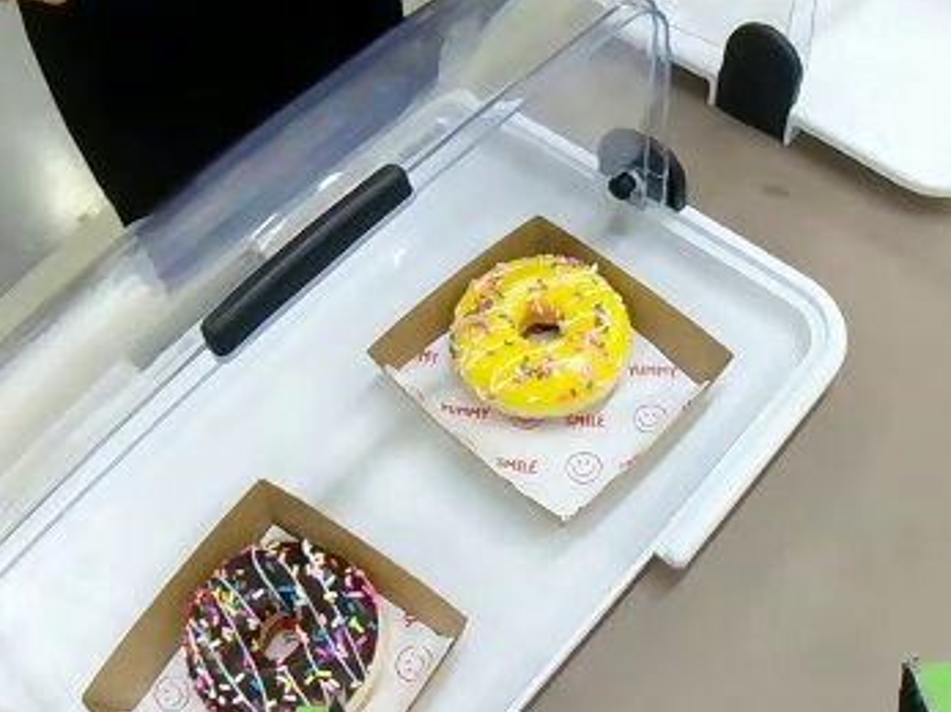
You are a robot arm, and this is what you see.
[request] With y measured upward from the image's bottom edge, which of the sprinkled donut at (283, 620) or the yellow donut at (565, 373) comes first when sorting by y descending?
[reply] The yellow donut
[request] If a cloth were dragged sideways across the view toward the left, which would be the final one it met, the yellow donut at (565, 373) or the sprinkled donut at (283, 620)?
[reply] The sprinkled donut
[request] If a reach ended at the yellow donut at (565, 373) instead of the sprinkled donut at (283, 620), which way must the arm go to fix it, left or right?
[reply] Left
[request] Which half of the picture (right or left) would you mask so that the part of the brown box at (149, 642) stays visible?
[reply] Right
